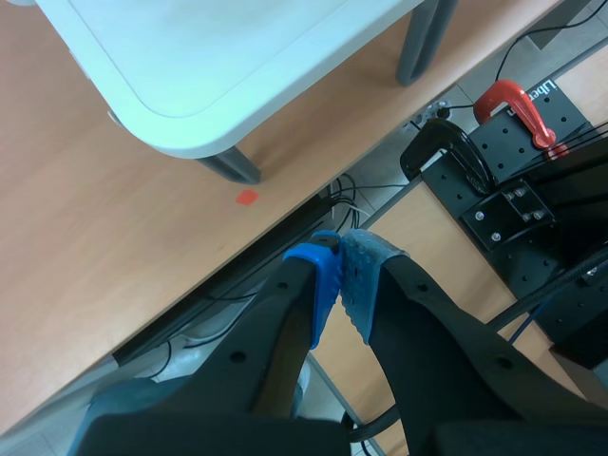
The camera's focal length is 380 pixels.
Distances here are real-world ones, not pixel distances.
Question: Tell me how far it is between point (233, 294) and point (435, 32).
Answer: About 55 centimeters.

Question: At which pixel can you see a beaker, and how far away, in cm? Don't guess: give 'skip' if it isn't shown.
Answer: skip

